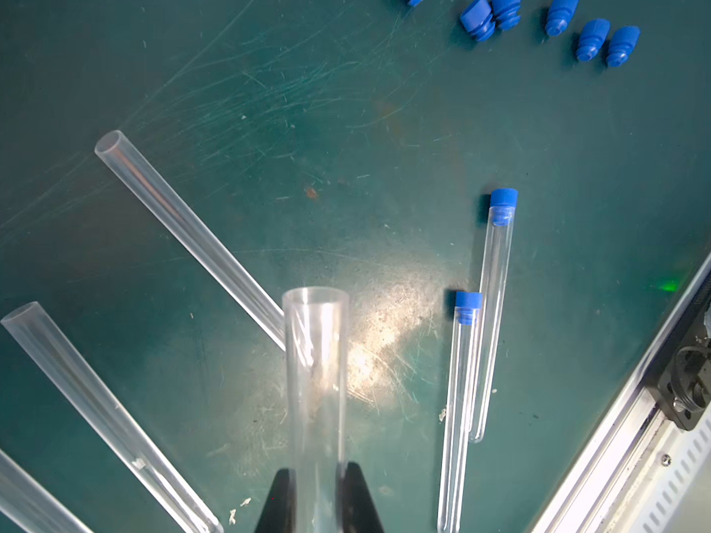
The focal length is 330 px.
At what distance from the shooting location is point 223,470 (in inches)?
7.02

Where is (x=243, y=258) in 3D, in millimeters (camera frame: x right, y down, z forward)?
(-62, -4, 176)

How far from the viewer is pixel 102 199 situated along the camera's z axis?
14.8 centimetres

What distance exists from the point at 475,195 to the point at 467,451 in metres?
0.166

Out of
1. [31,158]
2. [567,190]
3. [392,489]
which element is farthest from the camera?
[567,190]

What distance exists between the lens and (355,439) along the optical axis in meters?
0.210

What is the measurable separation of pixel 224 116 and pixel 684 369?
15.54 inches

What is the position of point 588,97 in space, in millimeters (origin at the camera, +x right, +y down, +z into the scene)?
(169, -117, 269)

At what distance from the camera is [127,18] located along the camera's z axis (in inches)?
5.87

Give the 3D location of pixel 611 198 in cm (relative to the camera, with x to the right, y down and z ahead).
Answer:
(19.6, -4.9, 28.5)

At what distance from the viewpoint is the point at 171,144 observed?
15.9cm

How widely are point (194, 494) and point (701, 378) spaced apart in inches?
15.54

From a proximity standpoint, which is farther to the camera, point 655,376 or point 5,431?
point 655,376

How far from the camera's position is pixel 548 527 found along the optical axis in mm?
280

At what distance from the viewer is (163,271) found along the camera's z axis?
0.161 meters

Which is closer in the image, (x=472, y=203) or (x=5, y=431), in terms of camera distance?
(x=5, y=431)

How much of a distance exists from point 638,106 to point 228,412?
366mm

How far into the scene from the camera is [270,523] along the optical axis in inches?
2.70

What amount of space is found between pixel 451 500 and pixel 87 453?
22.9 cm

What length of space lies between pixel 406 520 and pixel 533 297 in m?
0.171

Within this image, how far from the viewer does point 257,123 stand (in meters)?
0.175

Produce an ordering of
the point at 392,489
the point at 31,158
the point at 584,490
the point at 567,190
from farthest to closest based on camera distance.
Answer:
the point at 584,490 > the point at 567,190 > the point at 392,489 > the point at 31,158

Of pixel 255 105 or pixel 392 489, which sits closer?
pixel 255 105
